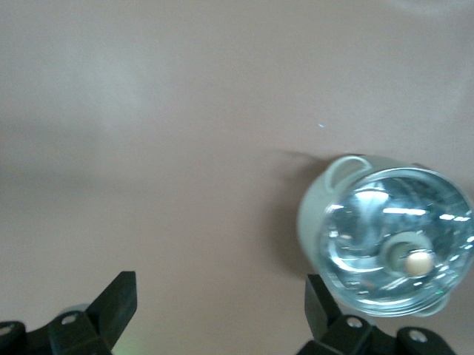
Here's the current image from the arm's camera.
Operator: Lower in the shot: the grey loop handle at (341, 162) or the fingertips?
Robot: the fingertips
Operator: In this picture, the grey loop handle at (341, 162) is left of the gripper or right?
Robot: right
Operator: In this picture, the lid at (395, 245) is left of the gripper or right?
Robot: right
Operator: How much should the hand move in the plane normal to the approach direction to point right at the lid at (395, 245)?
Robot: right 22.2 centimetres, down 4.6 centimetres
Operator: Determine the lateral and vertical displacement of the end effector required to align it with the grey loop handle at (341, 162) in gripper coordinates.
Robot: right 15.8 centimetres, up 6.7 centimetres
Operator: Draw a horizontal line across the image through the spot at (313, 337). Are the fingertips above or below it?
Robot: above
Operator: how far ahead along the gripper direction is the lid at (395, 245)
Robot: 22.0 centimetres
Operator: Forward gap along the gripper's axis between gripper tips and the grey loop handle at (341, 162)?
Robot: 25.7 centimetres
